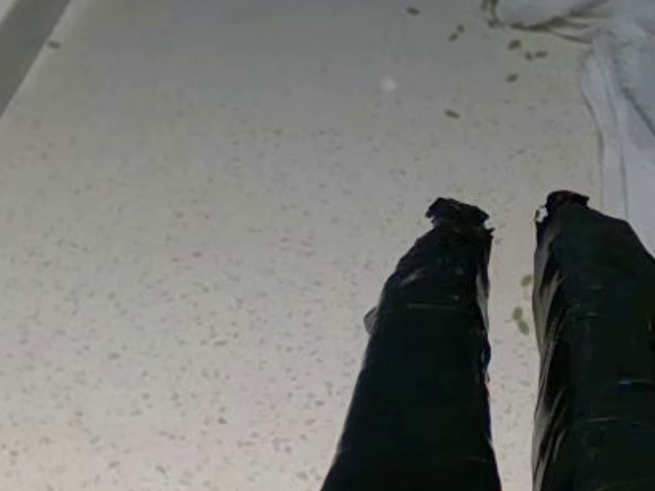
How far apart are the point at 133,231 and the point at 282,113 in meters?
0.121

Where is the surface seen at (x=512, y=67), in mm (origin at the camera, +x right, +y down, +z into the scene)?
(106, -100, 607)

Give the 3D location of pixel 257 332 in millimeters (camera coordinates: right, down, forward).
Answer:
(-29, 37, 440)

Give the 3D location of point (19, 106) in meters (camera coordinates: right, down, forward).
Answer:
(-0.159, -0.071, 0.563)

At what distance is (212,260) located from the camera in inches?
18.64

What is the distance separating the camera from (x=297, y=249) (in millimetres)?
481

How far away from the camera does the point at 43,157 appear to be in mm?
529

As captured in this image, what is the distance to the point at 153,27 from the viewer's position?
2.075 ft

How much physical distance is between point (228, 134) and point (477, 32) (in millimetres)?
180

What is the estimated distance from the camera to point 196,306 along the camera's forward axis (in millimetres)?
451

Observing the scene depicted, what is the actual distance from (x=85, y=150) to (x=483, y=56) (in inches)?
9.21

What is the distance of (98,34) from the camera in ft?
2.044

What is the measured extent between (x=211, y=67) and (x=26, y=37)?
0.099 metres

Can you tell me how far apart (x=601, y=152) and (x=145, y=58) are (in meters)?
0.257

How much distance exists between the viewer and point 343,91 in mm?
585

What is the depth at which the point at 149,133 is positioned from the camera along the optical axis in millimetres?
550

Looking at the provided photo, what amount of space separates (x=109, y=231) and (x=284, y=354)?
4.42 inches

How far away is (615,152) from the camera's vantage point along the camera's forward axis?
0.539 meters
